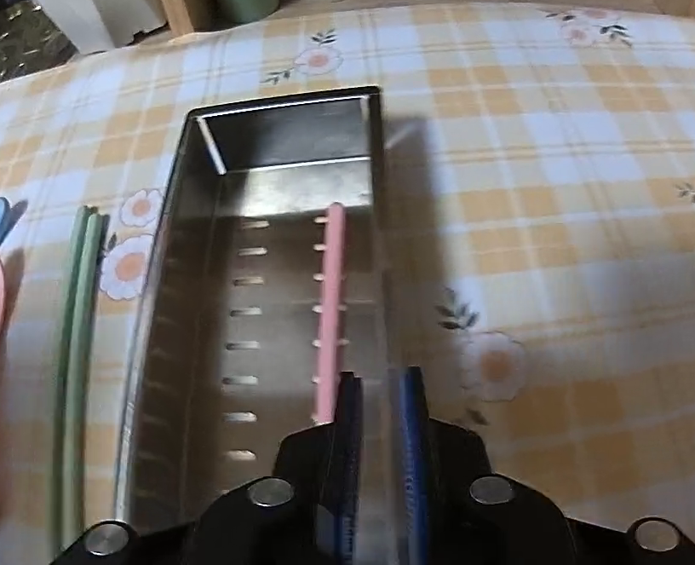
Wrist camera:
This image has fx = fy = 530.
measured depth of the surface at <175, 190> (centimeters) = 21.7
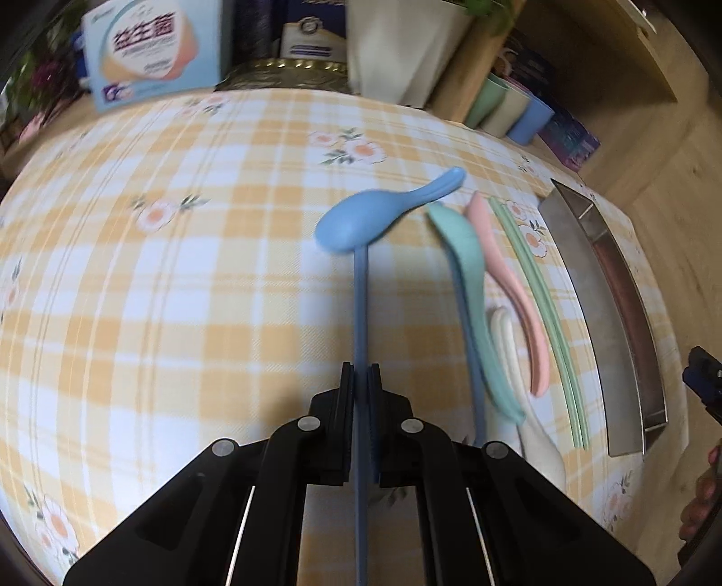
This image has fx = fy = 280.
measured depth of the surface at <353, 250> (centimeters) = 16.4
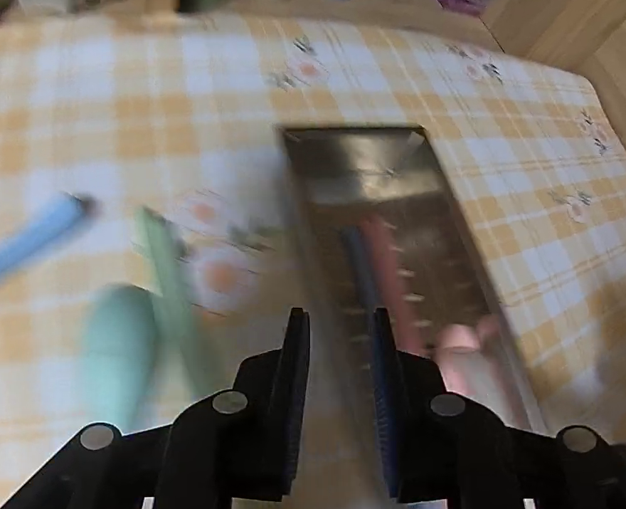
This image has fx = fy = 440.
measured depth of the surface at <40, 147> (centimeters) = 21.1
